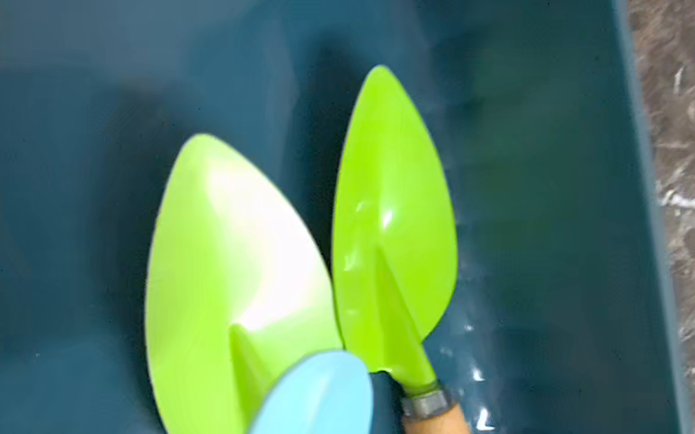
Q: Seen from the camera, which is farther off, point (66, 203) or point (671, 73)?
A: Point (671, 73) lies farther out.
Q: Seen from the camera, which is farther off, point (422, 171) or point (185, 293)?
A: Point (422, 171) lies farther out.
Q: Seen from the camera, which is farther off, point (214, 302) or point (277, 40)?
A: Point (277, 40) lies farther out.
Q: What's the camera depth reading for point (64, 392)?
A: Roughly 6 inches.
